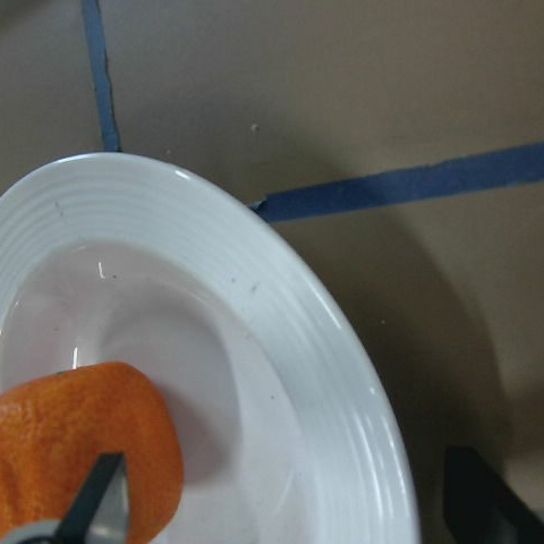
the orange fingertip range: 0.076 meters
